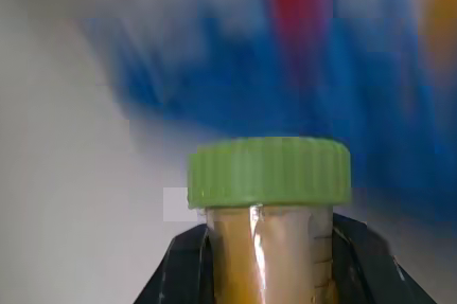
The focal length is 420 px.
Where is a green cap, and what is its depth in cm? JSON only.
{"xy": [256, 170], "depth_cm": 7.7}
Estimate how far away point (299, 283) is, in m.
0.08
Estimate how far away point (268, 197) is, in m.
0.08
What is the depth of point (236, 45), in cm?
20.9
